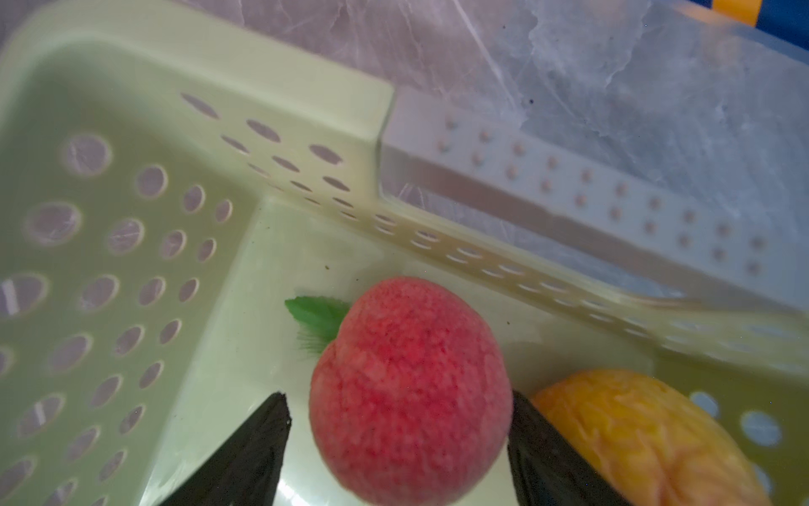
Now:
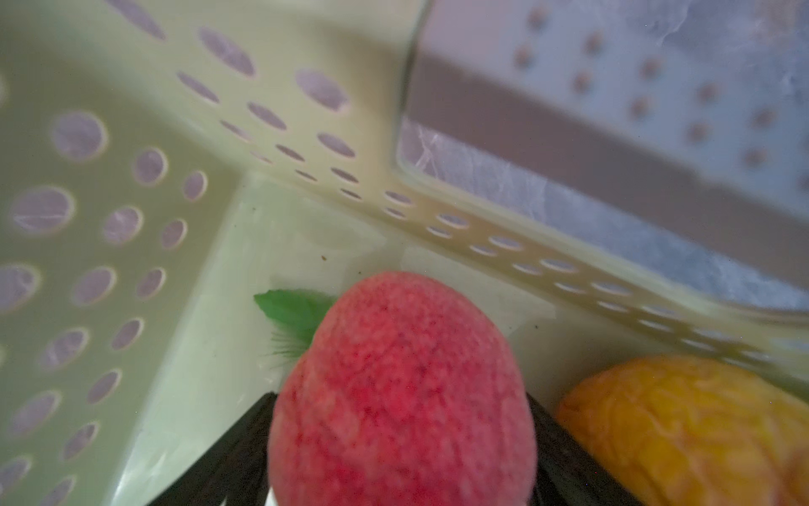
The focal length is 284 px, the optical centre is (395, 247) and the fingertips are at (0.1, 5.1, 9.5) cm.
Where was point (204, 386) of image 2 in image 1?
[230, 377]
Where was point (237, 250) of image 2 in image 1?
[253, 262]
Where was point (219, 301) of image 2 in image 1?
[239, 306]
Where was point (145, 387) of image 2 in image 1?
[180, 378]
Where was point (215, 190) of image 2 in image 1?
[238, 214]
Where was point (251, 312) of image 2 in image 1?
[279, 315]
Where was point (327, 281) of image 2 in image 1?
[341, 290]
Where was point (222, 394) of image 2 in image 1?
[248, 381]
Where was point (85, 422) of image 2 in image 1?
[136, 404]
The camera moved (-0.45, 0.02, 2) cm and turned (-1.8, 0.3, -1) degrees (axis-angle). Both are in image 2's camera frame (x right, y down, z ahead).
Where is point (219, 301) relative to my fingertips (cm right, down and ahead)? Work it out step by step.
In image 1: (239, 306)
Lens distortion: small
With the camera's turn undone = (239, 306) rotated by (1.8, -0.3, 1) degrees = (237, 294)
Shift in x = 237 - 219 = 18 px
Pixels from centre = 237 - 395 = -158 px
Depth = (focal length * move right - pixels from centre * move ahead) / shift = (284 * (-0.45) - (-158) * 2) / 18 = (-127.8 - (-316)) / 18 = 188.2 / 18 = 10.5 cm
Right of the camera: about -6.6 cm
Down from the camera: about 1.8 cm
Offset = (right, down, depth) - fingertips = (-6.6, 1.8, 10.5) - (0.1, 5.1, 9.5) = (-6.7, -3.3, 1.0) cm
Would the fingertips close on that exact spot? no
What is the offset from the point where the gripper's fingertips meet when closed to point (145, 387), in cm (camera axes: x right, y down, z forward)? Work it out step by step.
In image 1: (180, 378)
Lens distortion: small
With the camera's turn undone = (180, 378) rotated by (1.8, -0.3, 1) degrees = (178, 364)
Shift in x = 178 - 145 = 33 px
Pixels from centre = 178 - 395 = -217 px
Depth = (focal length * move right - pixels from centre * move ahead) / shift = (284 * (-0.45) - (-217) * 2) / 33 = (-127.8 - (-434)) / 33 = 306.2 / 33 = 9.3 cm
Right of the camera: about -8.2 cm
Down from the camera: about 4.3 cm
Offset = (right, down, depth) - fingertips = (-8.2, 4.3, 9.3) - (0.1, 5.1, 9.5) = (-8.3, -0.8, -0.2) cm
Would the fingertips close on that exact spot? no
